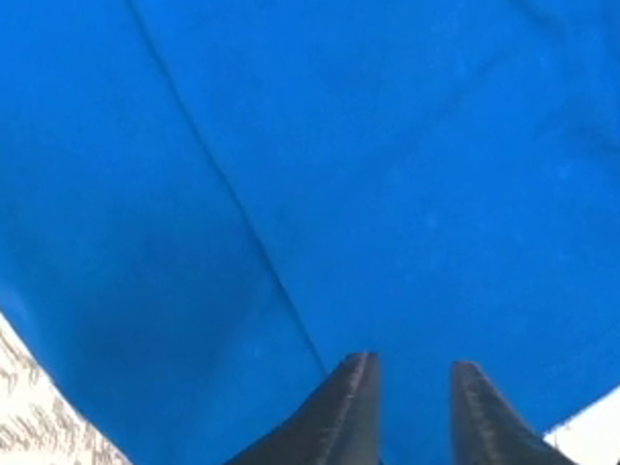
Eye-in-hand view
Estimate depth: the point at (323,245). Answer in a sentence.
The image puts the point at (323,245) at a depth of 0.235 meters.

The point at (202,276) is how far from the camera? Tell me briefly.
The point at (202,276) sits 0.233 meters from the camera.

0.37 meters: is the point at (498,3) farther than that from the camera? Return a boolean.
False

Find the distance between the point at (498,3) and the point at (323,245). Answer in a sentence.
The straight-line distance between the point at (498,3) and the point at (323,245) is 0.084 meters.

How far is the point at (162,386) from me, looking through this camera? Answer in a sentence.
From where the picture was taken, the point at (162,386) is about 0.241 meters away.

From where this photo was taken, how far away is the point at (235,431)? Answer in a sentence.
In camera coordinates, the point at (235,431) has a depth of 0.248 meters.

